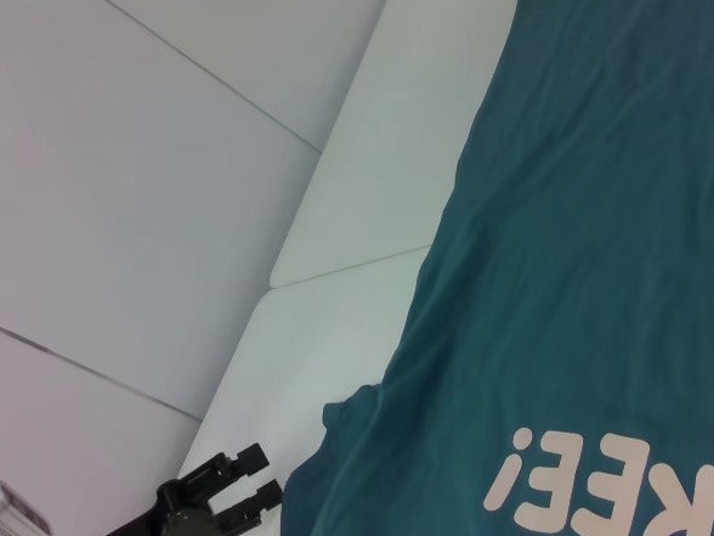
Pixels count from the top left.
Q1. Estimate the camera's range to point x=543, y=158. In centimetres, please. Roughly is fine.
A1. 55

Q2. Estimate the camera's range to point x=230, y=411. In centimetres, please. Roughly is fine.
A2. 81

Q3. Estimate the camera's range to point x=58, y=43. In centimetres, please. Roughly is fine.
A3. 86

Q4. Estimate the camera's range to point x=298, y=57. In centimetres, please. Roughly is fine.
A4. 103

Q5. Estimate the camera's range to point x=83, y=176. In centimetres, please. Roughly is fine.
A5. 86

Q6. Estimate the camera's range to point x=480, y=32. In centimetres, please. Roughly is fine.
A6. 77

